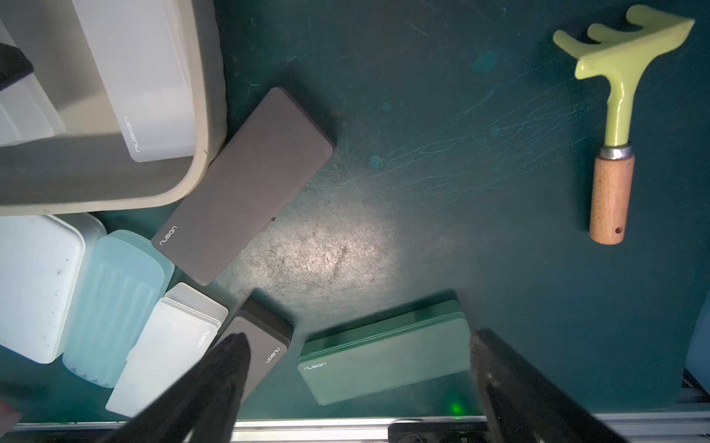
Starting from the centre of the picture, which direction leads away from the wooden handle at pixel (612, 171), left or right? left
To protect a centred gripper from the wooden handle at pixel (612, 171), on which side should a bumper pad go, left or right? right
